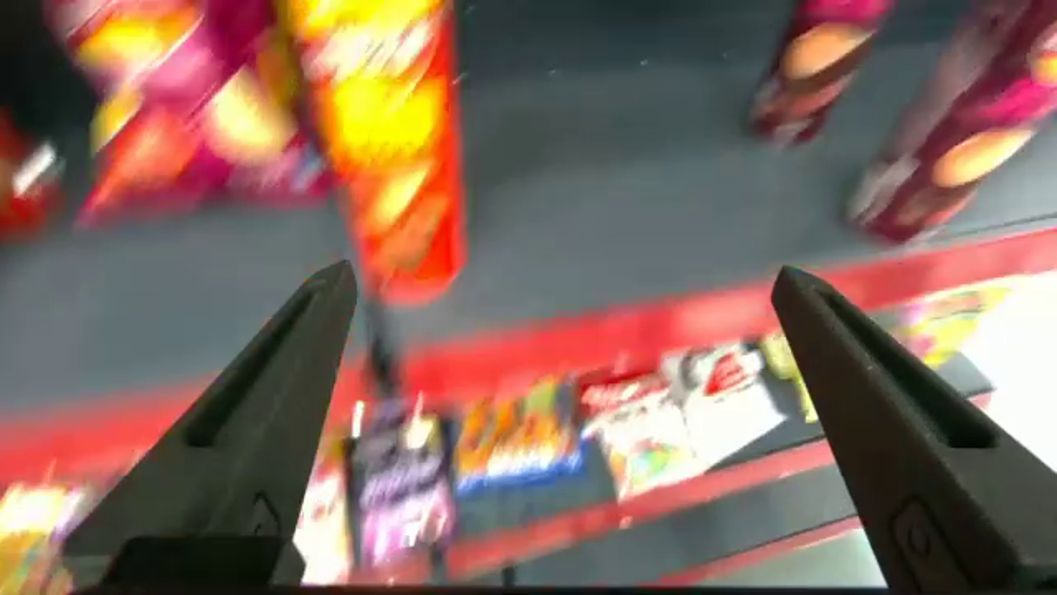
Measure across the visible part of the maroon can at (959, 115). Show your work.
Physical span ≈ 6.6 cm
Edges: (923, 92), (1016, 151)
Apparent span = √((1016 - 923)² + (151 - 92)²) = 110 px
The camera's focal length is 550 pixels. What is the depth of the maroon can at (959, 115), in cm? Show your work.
Distance from the camera = focal length × physical span / apparent span = 550 × 6.6 / 110 = 33.0 cm
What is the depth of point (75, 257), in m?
0.363
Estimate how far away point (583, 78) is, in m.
0.543
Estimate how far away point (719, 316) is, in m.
0.364
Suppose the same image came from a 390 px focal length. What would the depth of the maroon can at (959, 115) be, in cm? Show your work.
Distance from the camera = focal length × physical span / apparent span = 390 × 6.6 / 110 = 23.4 cm
